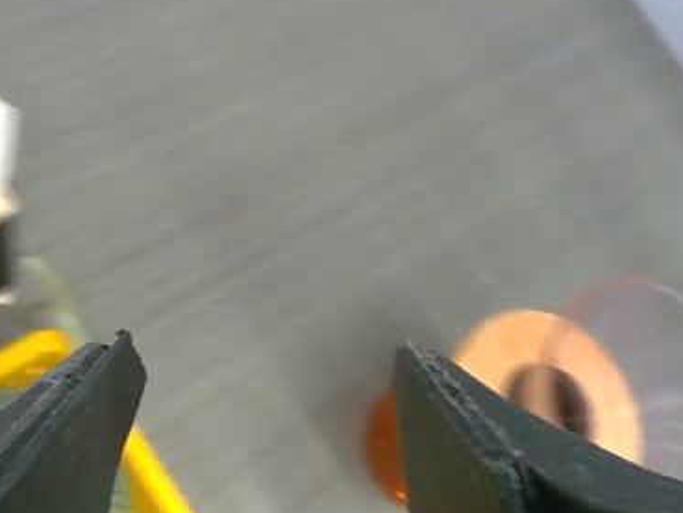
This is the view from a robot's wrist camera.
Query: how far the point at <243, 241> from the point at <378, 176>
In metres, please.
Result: 0.131
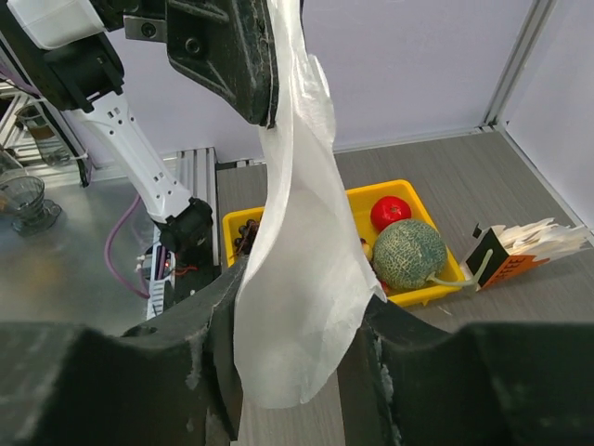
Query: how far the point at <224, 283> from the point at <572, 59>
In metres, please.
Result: 0.883
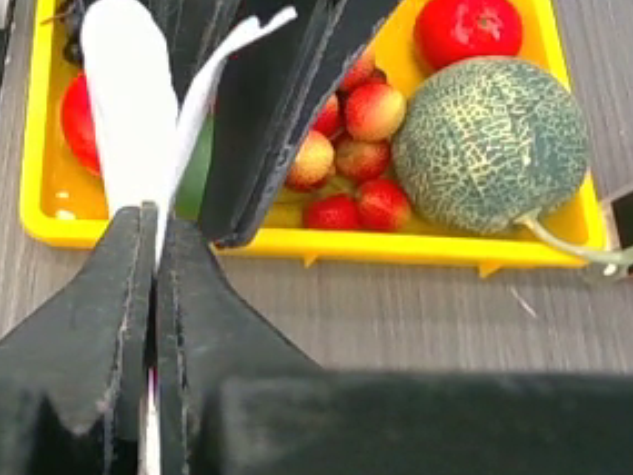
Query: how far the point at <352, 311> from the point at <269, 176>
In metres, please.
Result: 0.397
